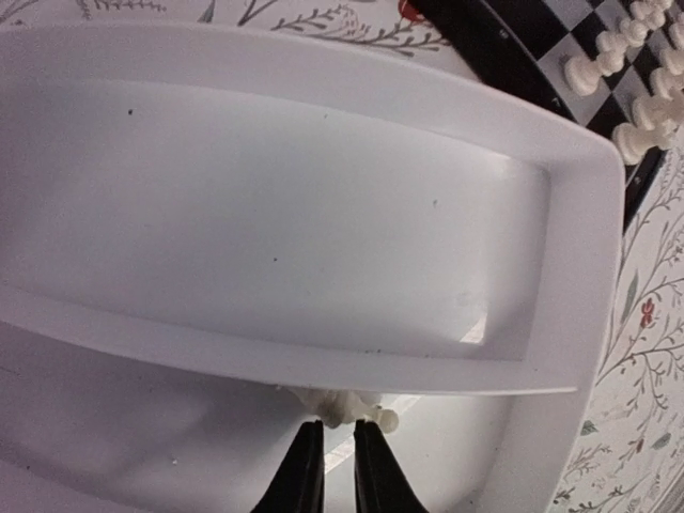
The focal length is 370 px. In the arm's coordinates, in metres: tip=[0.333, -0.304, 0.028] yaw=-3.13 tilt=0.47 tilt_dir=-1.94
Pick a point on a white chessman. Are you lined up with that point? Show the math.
White chessman: at (585, 72)
Where the gripper would land: (329, 407)
Gap right in the image ≈ 0.094 m
Gap up in the image ≈ 0.119 m
Image right, in the arm's axes = (cos(yaw), sin(yaw)) = (cos(-3.13), sin(-3.13)) = (-1.000, -0.012)
Image up, in the arm's axes = (-sin(yaw), cos(yaw)) = (0.012, -1.000)
Move = gap right · image right + gap up · image up = 0.094 · (-1.000, -0.012) + 0.119 · (0.012, -1.000) = (-0.093, -0.120) m
New position = tip + move = (0.333, -0.304) + (-0.093, -0.120) = (0.240, -0.424) m
Length of the move = √((-0.093)² + (-0.120)²) = 0.152 m
Lined up (within 0.02 m)? 0.152 ≥ 0.02, so no
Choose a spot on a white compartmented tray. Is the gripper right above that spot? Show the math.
White compartmented tray: at (241, 203)
Where the gripper would land: (329, 407)
Gap right in the image ≈ -0.027 m
Gap up in the image ≈ 0.066 m
Image right, in the arm's axes = (cos(yaw), sin(yaw)) = (cos(-3.13), sin(-3.13)) = (-1.000, -0.012)
Image up, in the arm's axes = (-sin(yaw), cos(yaw)) = (0.012, -1.000)
Move = gap right · image right + gap up · image up = -0.027 · (-1.000, -0.012) + 0.066 · (0.012, -1.000) = (0.028, -0.066) m
New position = tip + move = (0.333, -0.304) + (0.028, -0.066) = (0.361, -0.370) m
Length of the move = √(0.028² + (-0.066)²) = 0.072 m
Lined up (within 0.02 m)? 0.072 ≥ 0.02, so no
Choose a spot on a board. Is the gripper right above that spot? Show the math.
Board: at (518, 43)
Where the gripper would land: (329, 407)
Gap right in the image ≈ 0.067 m
Gap up in the image ≈ 0.127 m
Image right, in the arm's axes = (cos(yaw), sin(yaw)) = (cos(-3.13), sin(-3.13)) = (-1.000, -0.012)
Image up, in the arm's axes = (-sin(yaw), cos(yaw)) = (0.012, -1.000)
Move = gap right · image right + gap up · image up = 0.067 · (-1.000, -0.012) + 0.127 · (0.012, -1.000) = (-0.065, -0.128) m
New position = tip + move = (0.333, -0.304) + (-0.065, -0.128) = (0.268, -0.432) m
Length of the move = √((-0.065)² + (-0.128)²) = 0.144 m
Lined up (within 0.02 m)? 0.144 ≥ 0.02, so no
